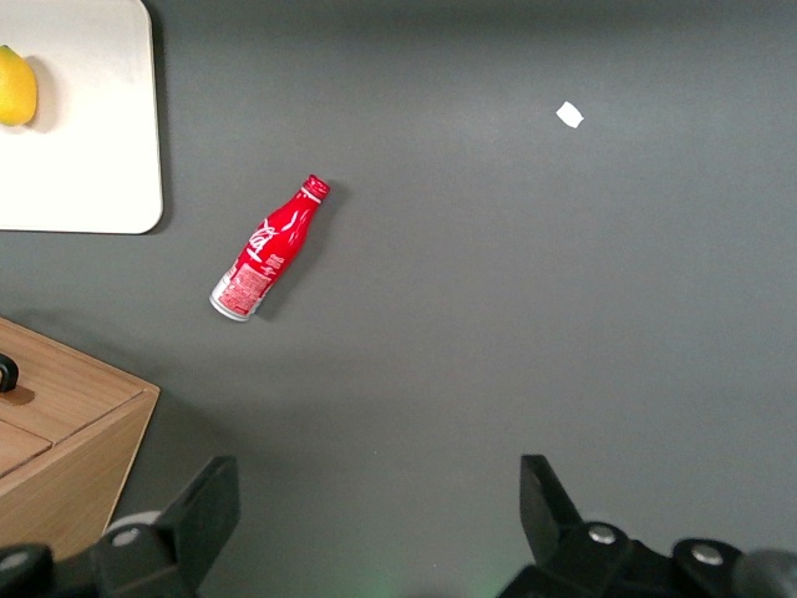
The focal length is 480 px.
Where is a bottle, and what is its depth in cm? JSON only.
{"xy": [268, 249], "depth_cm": 52.8}
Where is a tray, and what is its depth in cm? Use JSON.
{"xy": [87, 150], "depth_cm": 56.0}
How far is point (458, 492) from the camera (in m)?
0.627
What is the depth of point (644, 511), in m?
0.629
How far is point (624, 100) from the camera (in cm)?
54.5
